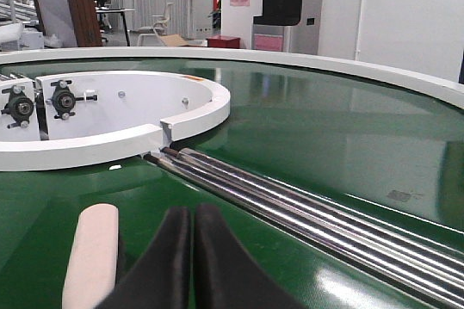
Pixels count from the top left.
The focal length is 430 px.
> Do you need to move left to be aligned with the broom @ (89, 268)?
Yes.
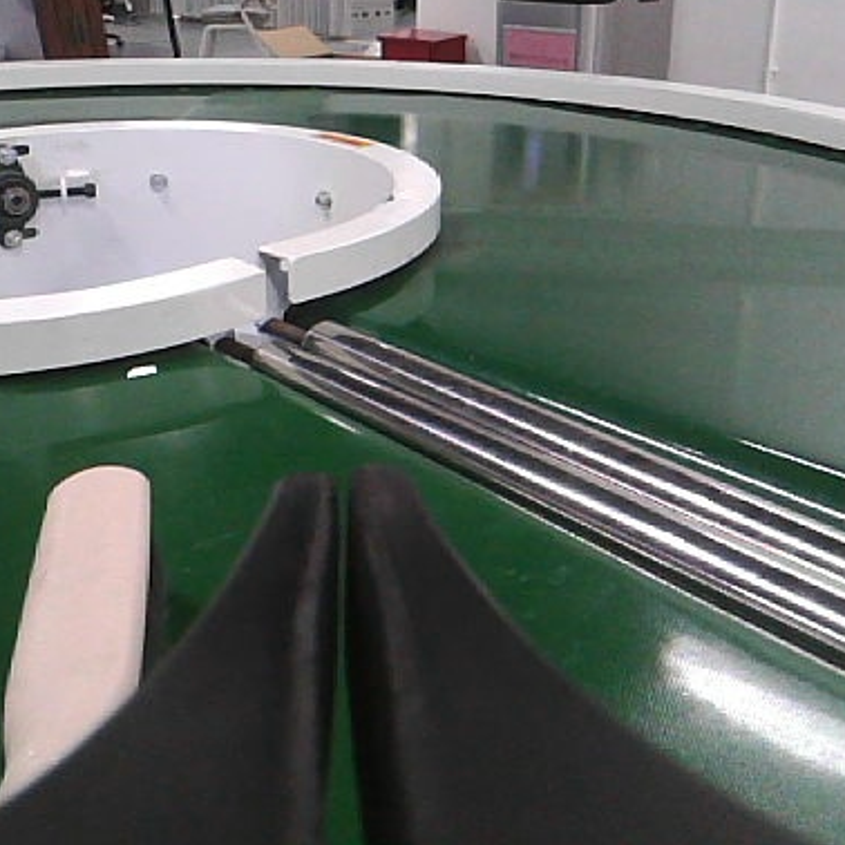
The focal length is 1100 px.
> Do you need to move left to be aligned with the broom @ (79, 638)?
Yes.
